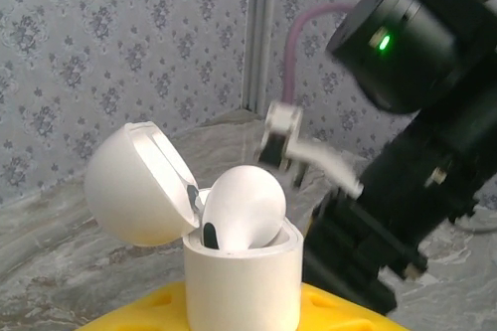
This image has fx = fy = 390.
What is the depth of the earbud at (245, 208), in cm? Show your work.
Actual size ≈ 1.5 cm
Opposite edges: (204, 208), (285, 208)
Apparent size = 285 - 204 = 81 px
Depth = focal length × actual size / apparent size = 390 × 1.5 / 81 = 7.2 cm
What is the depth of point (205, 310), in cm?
6.3
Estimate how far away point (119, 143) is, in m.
0.06
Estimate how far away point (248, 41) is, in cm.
87.7
